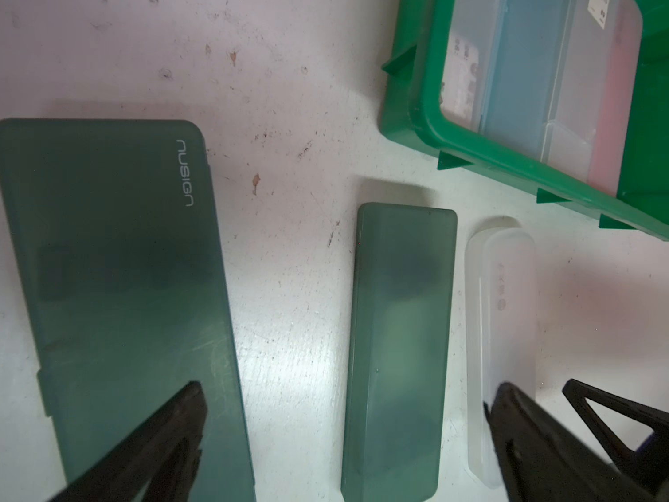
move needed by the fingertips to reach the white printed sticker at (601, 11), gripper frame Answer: Travel 0.232 m to the right, 0.133 m up and 0.264 m forward.
